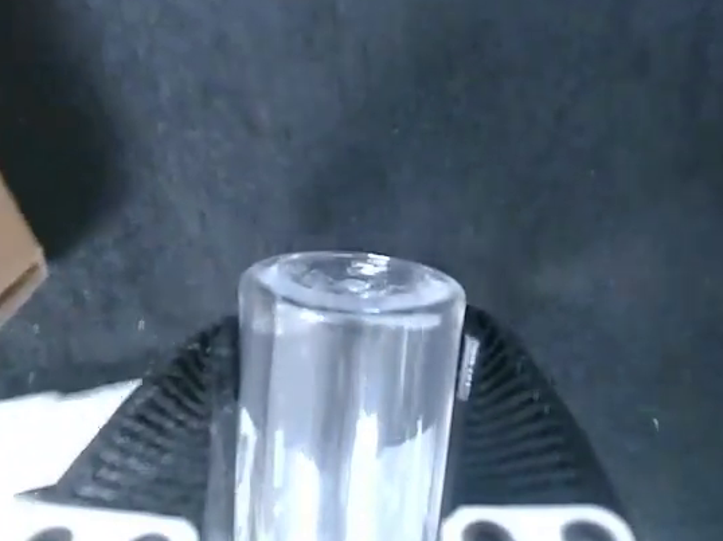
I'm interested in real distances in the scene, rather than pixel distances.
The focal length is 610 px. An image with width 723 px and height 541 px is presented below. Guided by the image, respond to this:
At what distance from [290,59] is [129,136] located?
0.126 feet

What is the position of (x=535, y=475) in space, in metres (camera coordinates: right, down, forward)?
(0.024, 0.029, 0.087)

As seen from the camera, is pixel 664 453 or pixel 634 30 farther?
pixel 664 453

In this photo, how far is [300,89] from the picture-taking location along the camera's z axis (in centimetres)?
12.0

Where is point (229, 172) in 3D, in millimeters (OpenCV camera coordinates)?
(-28, -21, 130)

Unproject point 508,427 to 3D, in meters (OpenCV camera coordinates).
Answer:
(0.023, 0.024, 0.096)

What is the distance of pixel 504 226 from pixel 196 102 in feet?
0.23

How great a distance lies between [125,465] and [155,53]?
77 mm

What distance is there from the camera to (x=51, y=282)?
0.15 meters

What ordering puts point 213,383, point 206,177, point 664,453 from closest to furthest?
point 213,383 < point 206,177 < point 664,453

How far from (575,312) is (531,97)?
0.05 m

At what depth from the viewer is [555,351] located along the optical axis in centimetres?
14.8

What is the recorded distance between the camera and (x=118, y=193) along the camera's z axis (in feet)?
0.44

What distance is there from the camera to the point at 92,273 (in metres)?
0.14

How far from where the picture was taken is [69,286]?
0.15 metres

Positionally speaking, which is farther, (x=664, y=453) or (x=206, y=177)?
(x=664, y=453)

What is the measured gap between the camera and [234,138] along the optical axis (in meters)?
0.13

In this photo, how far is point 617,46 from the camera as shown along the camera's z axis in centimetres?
11.4

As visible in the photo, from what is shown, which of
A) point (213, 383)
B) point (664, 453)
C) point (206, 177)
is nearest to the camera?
point (213, 383)

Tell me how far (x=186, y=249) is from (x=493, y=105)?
2.94 inches

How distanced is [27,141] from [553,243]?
115mm

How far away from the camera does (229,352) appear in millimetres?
118
